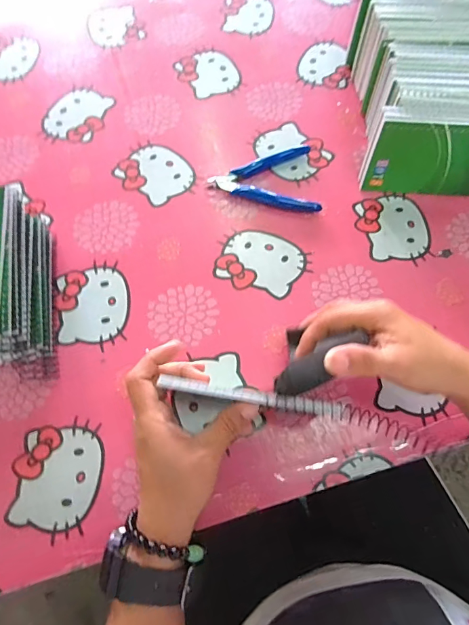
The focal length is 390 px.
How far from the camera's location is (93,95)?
1.582ft

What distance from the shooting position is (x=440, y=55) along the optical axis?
1.316ft

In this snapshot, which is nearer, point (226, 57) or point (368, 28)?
point (368, 28)

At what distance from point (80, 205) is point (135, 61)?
0.227 m

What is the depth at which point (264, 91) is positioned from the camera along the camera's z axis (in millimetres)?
489

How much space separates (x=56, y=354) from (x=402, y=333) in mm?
295

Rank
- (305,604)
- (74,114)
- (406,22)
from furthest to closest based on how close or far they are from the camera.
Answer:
1. (74,114)
2. (406,22)
3. (305,604)

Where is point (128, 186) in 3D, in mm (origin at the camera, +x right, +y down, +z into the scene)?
(-117, -139, 435)

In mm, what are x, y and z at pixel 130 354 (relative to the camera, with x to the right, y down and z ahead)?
(-97, 39, 366)

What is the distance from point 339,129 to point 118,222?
0.912 feet

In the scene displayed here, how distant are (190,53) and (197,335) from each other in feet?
1.259

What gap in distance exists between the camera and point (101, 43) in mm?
518

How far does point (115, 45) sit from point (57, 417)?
0.475 m

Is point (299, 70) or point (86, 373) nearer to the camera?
point (86, 373)

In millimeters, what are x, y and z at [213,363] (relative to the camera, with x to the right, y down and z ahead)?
(-19, 47, 363)

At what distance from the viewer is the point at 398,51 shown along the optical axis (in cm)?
40.2

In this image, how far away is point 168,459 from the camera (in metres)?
0.264

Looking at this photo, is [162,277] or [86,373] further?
[162,277]

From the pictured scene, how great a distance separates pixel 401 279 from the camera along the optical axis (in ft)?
1.300

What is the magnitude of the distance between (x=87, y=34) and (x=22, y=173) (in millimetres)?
237

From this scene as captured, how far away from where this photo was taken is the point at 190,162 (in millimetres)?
448

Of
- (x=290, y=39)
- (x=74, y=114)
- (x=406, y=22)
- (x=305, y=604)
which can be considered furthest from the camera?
(x=290, y=39)

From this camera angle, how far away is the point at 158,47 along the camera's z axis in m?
0.515
